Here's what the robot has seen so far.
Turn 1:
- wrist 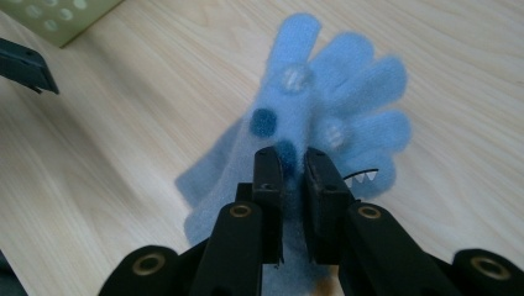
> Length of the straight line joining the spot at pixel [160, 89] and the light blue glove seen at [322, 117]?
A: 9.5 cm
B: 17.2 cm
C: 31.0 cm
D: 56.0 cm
B
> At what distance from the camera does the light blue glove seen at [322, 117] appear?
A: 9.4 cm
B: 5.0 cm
A
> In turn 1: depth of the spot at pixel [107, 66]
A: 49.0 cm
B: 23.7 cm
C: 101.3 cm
B
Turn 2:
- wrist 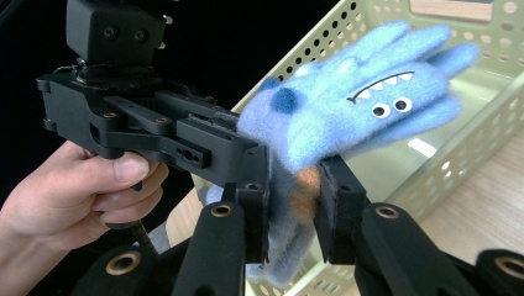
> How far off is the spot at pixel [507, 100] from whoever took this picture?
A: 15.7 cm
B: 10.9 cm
A
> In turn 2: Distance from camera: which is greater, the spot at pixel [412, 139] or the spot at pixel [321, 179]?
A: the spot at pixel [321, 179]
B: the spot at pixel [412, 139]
B
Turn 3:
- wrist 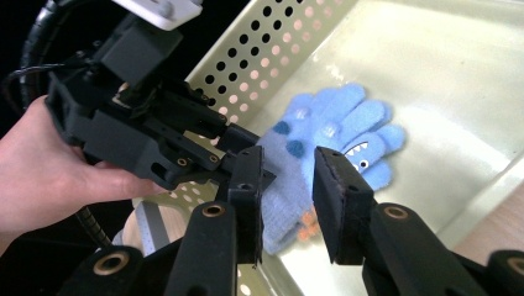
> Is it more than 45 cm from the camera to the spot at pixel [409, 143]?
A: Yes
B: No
B
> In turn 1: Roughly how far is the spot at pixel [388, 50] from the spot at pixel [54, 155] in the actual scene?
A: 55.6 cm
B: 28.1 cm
B
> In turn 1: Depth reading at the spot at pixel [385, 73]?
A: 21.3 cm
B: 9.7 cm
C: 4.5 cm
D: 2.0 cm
B
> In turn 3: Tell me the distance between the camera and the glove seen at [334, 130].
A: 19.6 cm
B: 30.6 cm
A
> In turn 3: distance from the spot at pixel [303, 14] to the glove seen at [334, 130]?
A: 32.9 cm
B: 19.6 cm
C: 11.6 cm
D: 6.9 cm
C
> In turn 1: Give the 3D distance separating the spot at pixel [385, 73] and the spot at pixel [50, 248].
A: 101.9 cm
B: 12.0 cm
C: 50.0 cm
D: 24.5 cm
D
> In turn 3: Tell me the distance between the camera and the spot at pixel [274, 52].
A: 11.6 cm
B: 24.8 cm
B
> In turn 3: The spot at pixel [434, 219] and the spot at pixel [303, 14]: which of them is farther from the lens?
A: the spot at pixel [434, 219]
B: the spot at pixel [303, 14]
B
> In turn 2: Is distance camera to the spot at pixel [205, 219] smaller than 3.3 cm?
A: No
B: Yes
A
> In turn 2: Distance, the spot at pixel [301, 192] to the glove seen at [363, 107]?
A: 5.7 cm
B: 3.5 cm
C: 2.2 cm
B
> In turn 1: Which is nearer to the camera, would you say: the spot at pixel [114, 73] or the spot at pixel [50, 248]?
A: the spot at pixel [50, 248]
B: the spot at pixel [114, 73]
A
